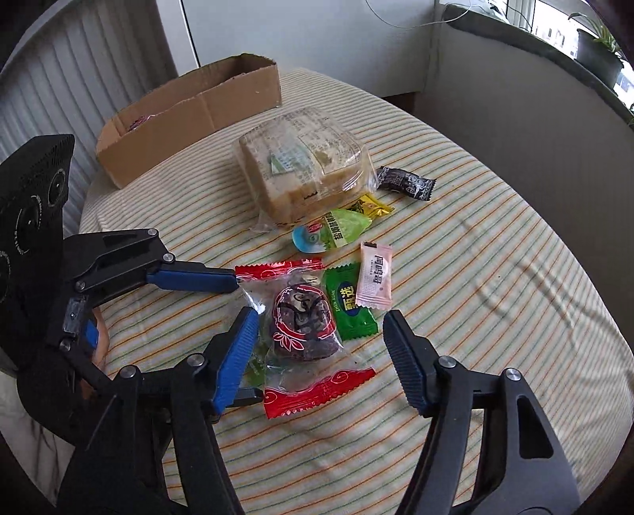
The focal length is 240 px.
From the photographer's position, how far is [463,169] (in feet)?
0.65

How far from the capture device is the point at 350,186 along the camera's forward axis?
165mm

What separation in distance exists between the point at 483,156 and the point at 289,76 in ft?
1.78

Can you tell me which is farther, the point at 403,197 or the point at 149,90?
the point at 149,90

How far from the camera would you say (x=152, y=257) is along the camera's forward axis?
0.13 meters

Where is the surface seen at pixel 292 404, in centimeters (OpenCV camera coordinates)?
(-1.1, 6.7, 9.1)

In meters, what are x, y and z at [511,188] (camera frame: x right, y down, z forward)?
(0.199, -0.063, 0.186)

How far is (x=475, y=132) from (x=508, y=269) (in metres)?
0.58

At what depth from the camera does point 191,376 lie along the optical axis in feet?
0.21

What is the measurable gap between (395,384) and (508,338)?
0.09 m

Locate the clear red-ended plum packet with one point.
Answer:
(305, 321)

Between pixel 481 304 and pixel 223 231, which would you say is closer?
pixel 481 304

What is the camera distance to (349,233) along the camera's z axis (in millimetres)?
148

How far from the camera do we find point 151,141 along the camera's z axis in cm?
21.3

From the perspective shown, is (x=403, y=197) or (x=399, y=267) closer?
(x=399, y=267)

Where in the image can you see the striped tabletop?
(495, 258)

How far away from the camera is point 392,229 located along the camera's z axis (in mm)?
169

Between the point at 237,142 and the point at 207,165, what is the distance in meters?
0.04

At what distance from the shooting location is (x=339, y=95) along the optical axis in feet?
0.95
